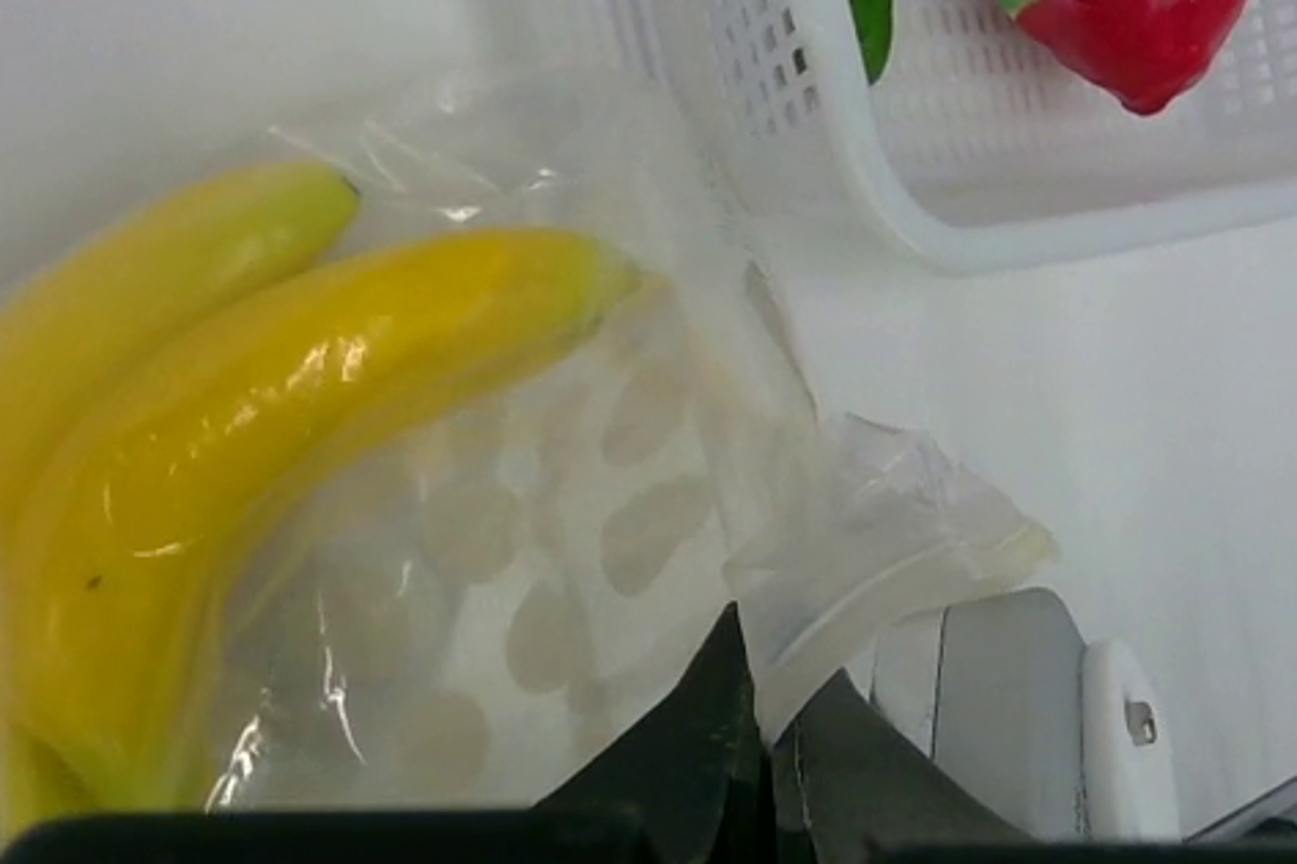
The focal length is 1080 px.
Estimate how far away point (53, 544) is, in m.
0.206
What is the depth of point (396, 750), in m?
0.287
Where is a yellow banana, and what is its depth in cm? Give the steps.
Location: (149, 511)
Edge pixels: (34, 736), (458, 233)
Span in the image = √((458 - 34)² + (736 - 233)²) = 658 px
Actual span ≈ 13.7 cm
Depth = focal length · actual span / span in the image = 1080 · 13.7 / 658 = 22.5 cm
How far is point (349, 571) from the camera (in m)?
0.281
